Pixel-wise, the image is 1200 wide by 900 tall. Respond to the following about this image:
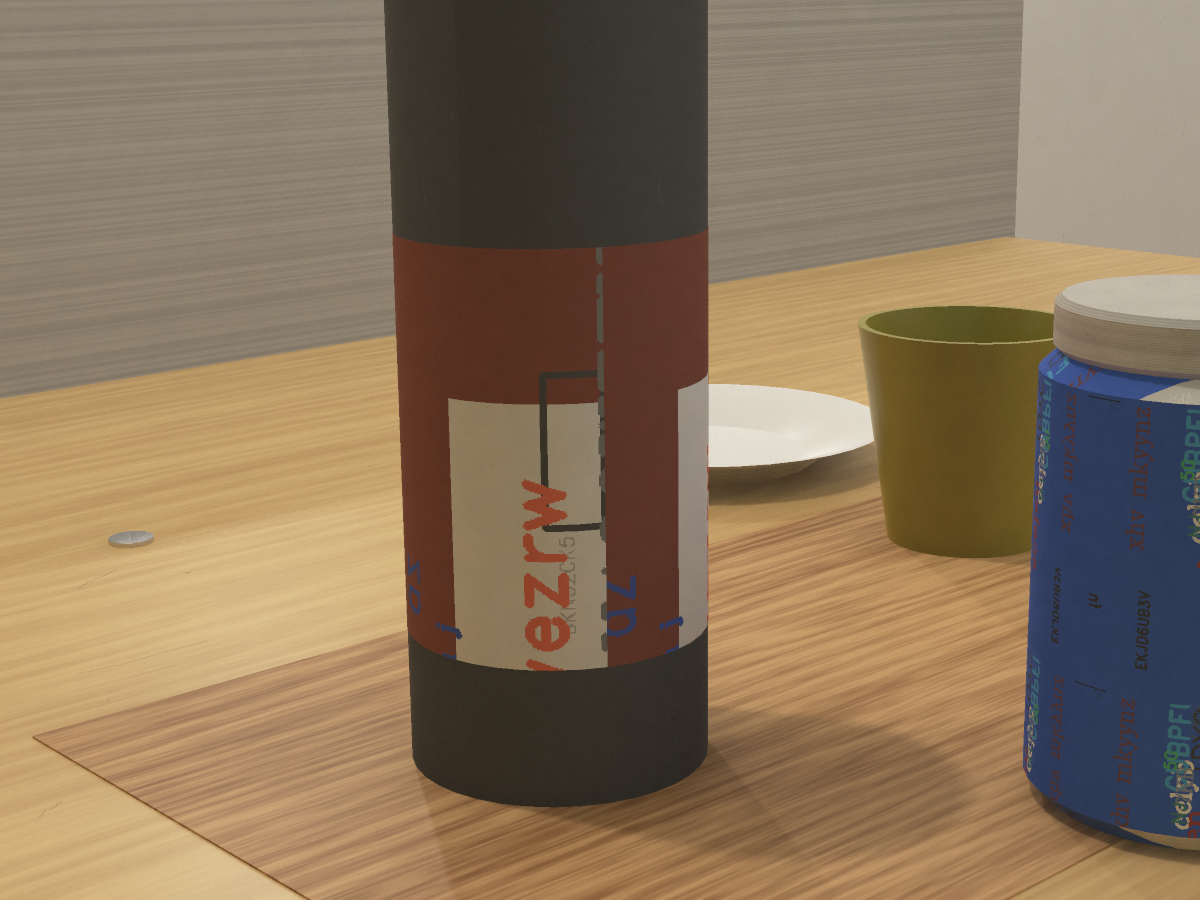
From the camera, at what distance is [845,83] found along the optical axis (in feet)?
4.947

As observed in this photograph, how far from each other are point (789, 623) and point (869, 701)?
0.079 meters

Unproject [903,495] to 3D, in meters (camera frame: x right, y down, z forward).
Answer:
(0.119, 0.018, 0.774)

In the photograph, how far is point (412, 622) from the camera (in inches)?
22.11

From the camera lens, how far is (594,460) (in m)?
0.523

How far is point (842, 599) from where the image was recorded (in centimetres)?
72.0

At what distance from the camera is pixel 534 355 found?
0.515 m

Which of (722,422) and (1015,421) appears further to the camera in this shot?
(722,422)

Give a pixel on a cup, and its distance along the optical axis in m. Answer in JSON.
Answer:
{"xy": [956, 424], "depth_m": 0.749}

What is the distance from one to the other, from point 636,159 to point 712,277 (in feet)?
3.087

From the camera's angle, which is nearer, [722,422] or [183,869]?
[183,869]

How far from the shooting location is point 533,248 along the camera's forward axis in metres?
0.508

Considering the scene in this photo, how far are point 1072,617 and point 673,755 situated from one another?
0.119 m

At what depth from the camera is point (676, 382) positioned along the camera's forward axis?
533 millimetres

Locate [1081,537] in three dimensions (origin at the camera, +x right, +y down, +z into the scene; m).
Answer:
(0.124, 0.023, 0.507)

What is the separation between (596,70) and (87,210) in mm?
669

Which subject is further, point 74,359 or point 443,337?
point 74,359

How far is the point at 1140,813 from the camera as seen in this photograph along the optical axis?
0.510 meters
